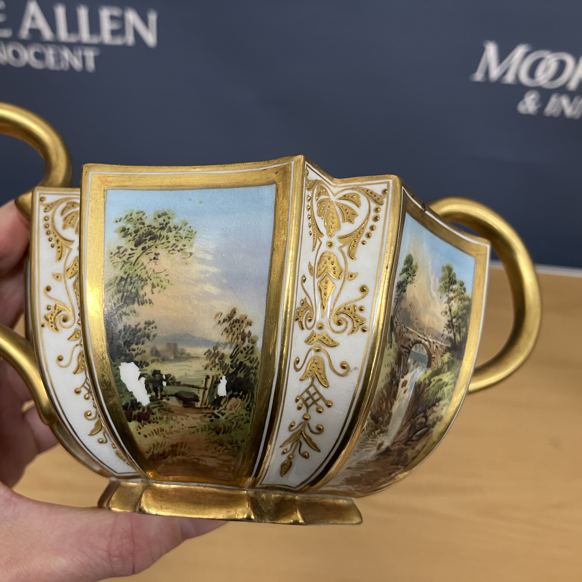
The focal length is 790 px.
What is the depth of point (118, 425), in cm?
20.8
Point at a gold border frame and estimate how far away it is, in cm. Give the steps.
Pixel: (275, 286)
Endpoints: (189, 479), (196, 167)
Span in the image = √((196 - 189)² + (479 - 167)²) = 312 px
Physical span ≈ 7.9 cm
Distance from the camera = focal length × physical span / span in the image = 790 × 7.9 / 312 = 20.0 cm
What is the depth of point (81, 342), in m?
0.209
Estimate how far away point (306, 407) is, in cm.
20.2
